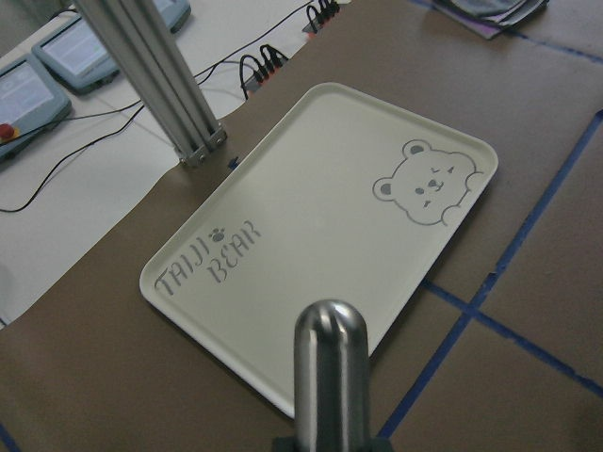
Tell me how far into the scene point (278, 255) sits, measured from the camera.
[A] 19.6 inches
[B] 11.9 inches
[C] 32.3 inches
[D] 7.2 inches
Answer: A
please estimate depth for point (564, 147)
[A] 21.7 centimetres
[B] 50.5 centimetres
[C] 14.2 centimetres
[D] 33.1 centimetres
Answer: B
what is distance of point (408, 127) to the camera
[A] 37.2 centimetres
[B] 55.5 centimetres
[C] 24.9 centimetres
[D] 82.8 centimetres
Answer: B
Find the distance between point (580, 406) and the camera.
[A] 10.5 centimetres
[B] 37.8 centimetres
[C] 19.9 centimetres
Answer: B
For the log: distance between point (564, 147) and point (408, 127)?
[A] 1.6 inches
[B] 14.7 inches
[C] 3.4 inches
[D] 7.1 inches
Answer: D
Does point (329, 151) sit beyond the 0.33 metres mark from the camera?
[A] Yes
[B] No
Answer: A
